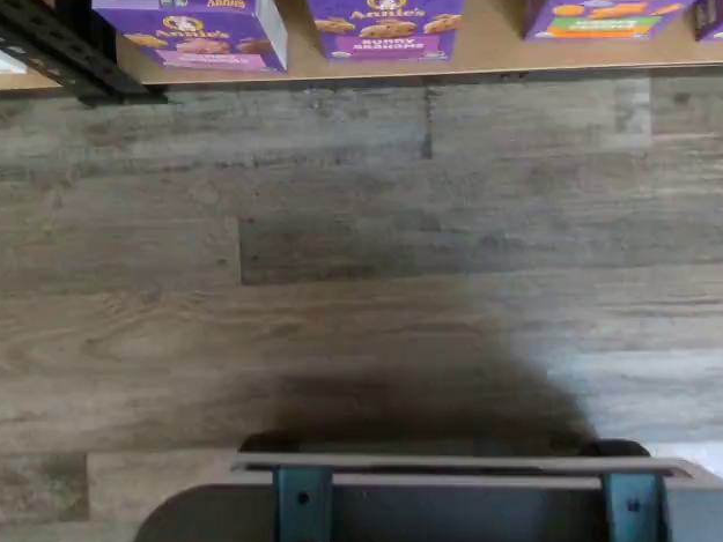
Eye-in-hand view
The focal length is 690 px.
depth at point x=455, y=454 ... 33 inches
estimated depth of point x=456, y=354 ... 33 inches
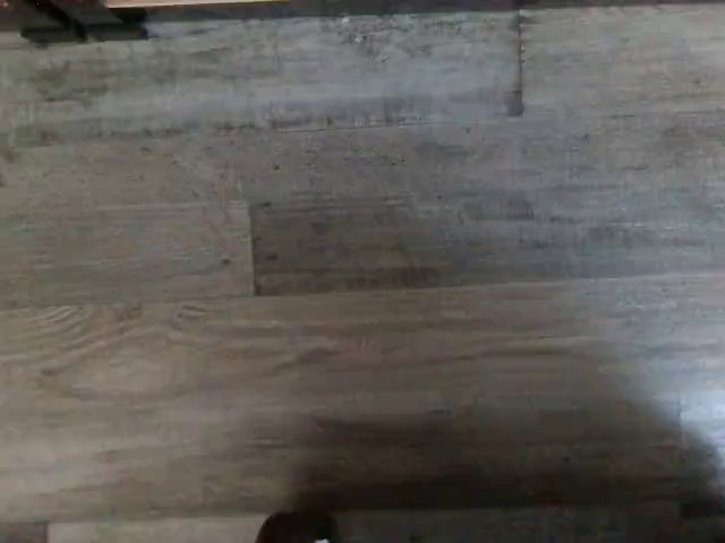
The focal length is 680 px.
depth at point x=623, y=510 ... 24 inches
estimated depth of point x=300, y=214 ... 24 inches
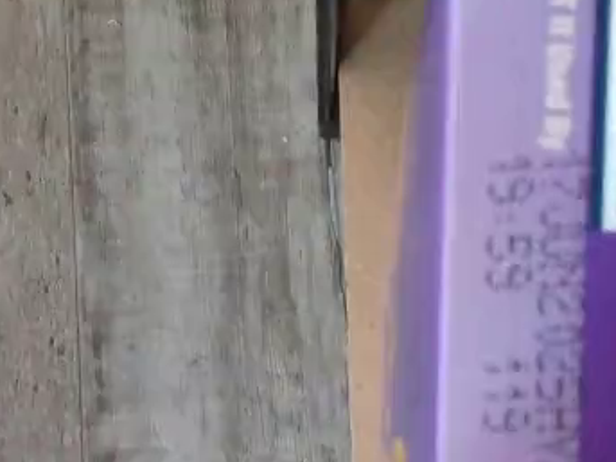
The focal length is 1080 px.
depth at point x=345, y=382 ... 14 inches
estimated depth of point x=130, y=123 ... 15 inches
